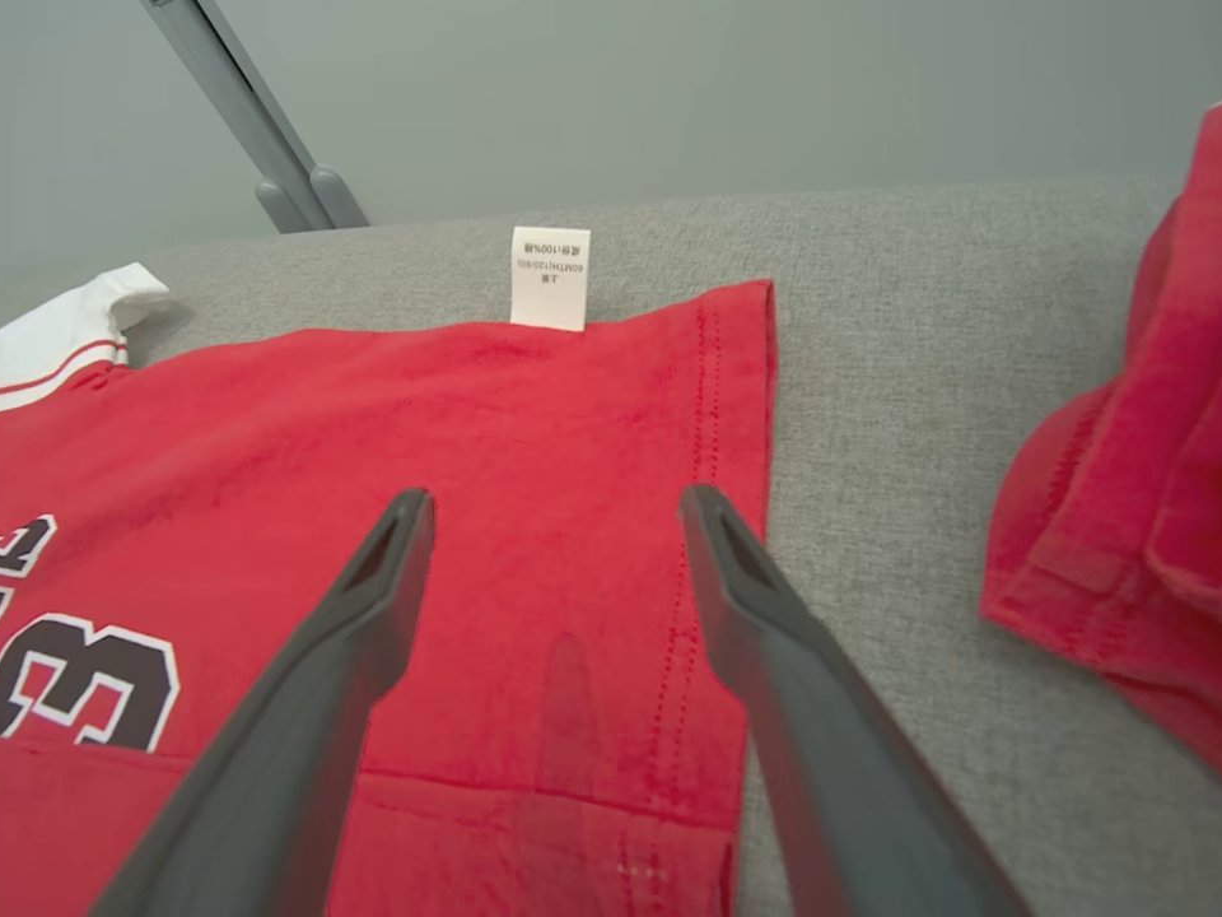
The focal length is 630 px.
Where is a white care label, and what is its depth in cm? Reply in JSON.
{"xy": [550, 278], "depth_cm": 19.3}
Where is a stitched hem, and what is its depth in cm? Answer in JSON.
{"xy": [735, 417], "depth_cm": 15.7}
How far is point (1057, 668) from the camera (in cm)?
11.3
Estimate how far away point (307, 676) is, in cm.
7.0
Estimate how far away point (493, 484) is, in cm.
17.1
